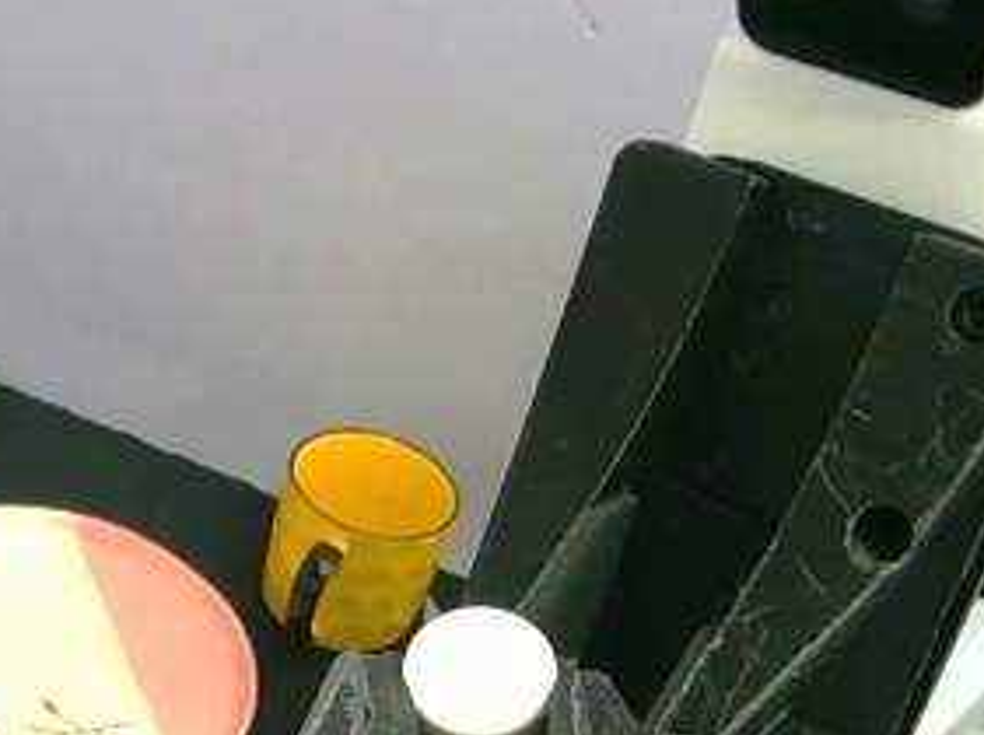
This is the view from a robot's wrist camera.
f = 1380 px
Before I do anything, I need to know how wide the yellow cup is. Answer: 8.3cm
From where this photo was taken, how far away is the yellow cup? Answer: 69.2cm
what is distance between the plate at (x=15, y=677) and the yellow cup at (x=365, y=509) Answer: 18.4cm
